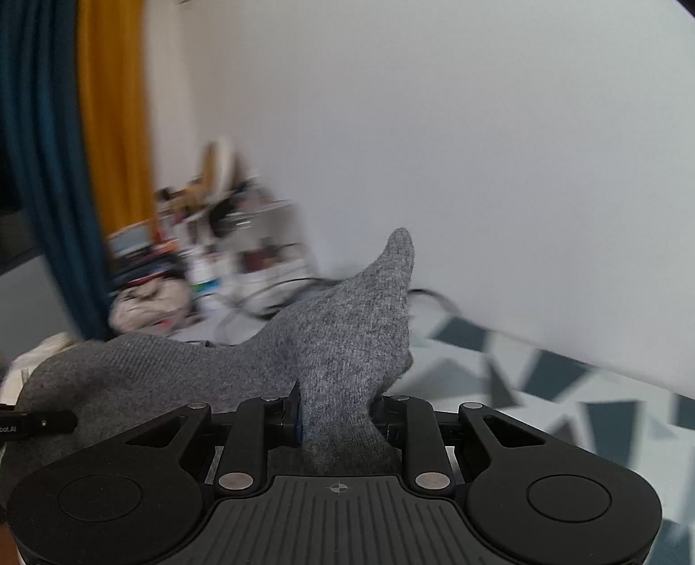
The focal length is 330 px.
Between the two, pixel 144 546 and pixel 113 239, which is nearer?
pixel 144 546

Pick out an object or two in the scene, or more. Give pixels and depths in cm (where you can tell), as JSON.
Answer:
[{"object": "white wall", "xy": [440, 126], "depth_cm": 50.4}, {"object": "sweater", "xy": [346, 332]}]

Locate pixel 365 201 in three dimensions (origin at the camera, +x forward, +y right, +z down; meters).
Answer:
(0.700, 0.039, -0.172)

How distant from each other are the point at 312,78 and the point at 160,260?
0.768 m

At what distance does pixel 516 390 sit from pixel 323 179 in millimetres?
598

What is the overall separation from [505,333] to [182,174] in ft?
4.086

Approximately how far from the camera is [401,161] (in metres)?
0.592

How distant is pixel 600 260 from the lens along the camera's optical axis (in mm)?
389

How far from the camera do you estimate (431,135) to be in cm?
52.5

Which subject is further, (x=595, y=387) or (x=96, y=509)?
(x=595, y=387)

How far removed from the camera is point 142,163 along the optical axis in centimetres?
106.9

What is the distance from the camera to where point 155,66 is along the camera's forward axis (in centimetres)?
107.1

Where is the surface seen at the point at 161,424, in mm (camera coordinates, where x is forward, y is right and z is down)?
(72, -48, 36)

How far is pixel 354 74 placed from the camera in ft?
1.891

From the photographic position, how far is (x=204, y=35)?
0.870m

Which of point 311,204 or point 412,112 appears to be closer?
point 412,112

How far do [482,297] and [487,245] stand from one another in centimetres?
10.0

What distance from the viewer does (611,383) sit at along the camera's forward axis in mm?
394
